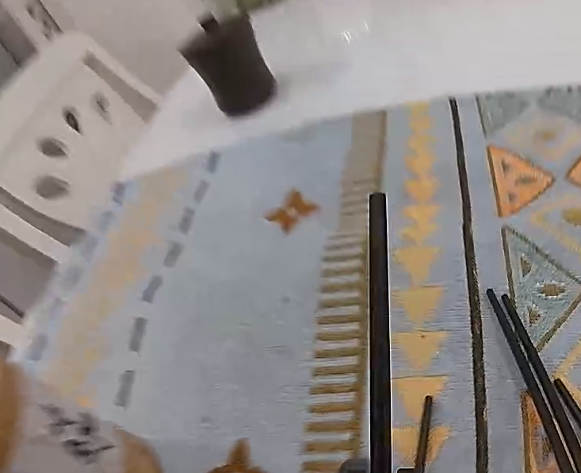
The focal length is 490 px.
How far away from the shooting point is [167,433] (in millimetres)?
272

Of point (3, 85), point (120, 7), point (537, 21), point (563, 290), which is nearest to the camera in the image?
point (563, 290)

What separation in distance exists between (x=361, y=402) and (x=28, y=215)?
1.640 feet

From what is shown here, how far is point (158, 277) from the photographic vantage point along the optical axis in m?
0.378

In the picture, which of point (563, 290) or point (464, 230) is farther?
point (464, 230)

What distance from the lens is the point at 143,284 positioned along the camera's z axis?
1.251 ft

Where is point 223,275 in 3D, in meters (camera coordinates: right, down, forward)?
(-0.047, 0.027, 0.345)

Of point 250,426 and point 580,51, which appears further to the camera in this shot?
point 580,51

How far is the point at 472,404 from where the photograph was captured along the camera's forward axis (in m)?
0.208

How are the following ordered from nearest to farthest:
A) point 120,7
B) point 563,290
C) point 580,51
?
point 563,290 → point 580,51 → point 120,7

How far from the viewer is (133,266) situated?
0.408 meters

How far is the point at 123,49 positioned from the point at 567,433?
2.981ft

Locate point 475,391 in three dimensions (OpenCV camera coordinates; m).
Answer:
(0.087, 0.072, 0.211)

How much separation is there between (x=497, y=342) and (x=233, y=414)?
0.149 metres

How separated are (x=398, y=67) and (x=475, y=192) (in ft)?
0.713

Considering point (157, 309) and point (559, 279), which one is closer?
point (559, 279)

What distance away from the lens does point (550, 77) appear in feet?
1.226

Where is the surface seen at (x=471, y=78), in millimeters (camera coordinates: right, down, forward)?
(155, -151, 410)

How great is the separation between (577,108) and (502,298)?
204mm

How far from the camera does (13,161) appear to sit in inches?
21.84

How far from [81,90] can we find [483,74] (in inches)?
22.29

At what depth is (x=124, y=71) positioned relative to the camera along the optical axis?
0.762 m

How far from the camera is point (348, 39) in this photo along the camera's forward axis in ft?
1.874
